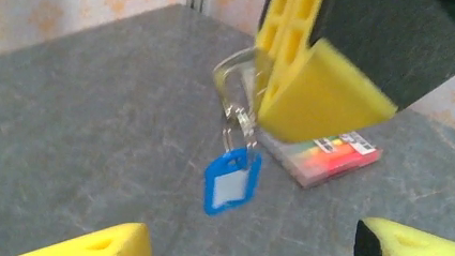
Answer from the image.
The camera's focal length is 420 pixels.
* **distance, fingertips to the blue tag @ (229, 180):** 4.5cm
